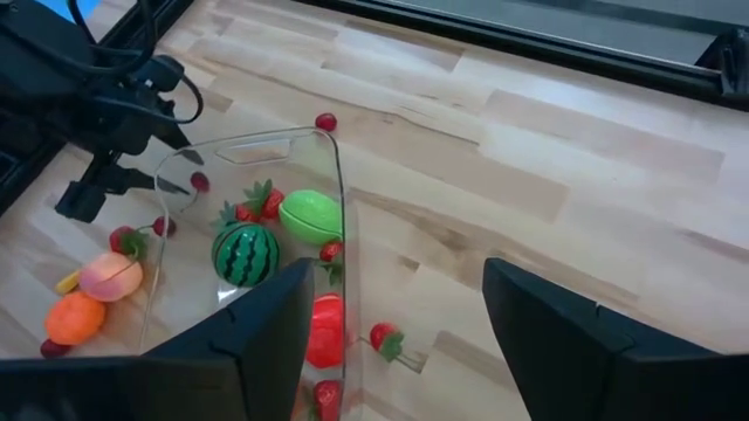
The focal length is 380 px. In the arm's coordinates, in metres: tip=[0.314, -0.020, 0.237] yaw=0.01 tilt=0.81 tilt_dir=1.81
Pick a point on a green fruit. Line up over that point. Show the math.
Green fruit: pixel (310, 214)
Spot straight below the gripper: (452, 343)
Error right in the image: about -0.120 m
Error up in the image: about 0.114 m
Image right, in the arm's axes = (cos(yaw), sin(yaw)) = (cos(0.01), sin(0.01)) = (1.000, 0.010)
Image up, in the arm's axes = (-sin(yaw), cos(yaw)) = (-0.010, 1.000)
Move = error right * image right + error up * image up = -0.120 * (1.000, 0.010) + 0.114 * (-0.010, 1.000) = (-0.121, 0.113) m
Goal = tip + move = (0.314, -0.020) + (-0.121, 0.113) = (0.193, 0.093) m
Distance to move = sqrt((-0.121)^2 + 0.113^2) = 0.166 m
Lined up before the move (within 0.02 m)? 0.166 >= 0.02, so no
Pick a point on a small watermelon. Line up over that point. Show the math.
Small watermelon: pixel (246, 244)
Spot straight below the gripper: (452, 343)
Error right in the image: about -0.175 m
Error up in the image: about 0.084 m
Image right, in the arm's axes = (cos(yaw), sin(yaw)) = (cos(0.01), sin(0.01)) = (1.000, 0.010)
Image up, in the arm's axes = (-sin(yaw), cos(yaw)) = (-0.010, 1.000)
Move = error right * image right + error up * image up = -0.175 * (1.000, 0.010) + 0.084 * (-0.010, 1.000) = (-0.176, 0.082) m
Goal = tip + move = (0.314, -0.020) + (-0.176, 0.082) = (0.138, 0.062) m
Distance to move = sqrt((-0.176)^2 + 0.082^2) = 0.194 m
Lined up before the move (within 0.02 m)? 0.194 >= 0.02, so no
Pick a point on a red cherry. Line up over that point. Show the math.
Red cherry: pixel (325, 122)
Spot straight below the gripper: (452, 343)
Error right in the image: about -0.123 m
Error up in the image: about 0.242 m
Image right, in the arm's axes = (cos(yaw), sin(yaw)) = (cos(0.01), sin(0.01)) = (1.000, 0.010)
Image up, in the arm's axes = (-sin(yaw), cos(yaw)) = (-0.010, 1.000)
Move = error right * image right + error up * image up = -0.123 * (1.000, 0.010) + 0.242 * (-0.010, 1.000) = (-0.125, 0.241) m
Goal = tip + move = (0.314, -0.020) + (-0.125, 0.241) = (0.189, 0.221) m
Distance to move = sqrt((-0.125)^2 + 0.241^2) = 0.271 m
Lined up before the move (within 0.02 m)? 0.271 >= 0.02, so no
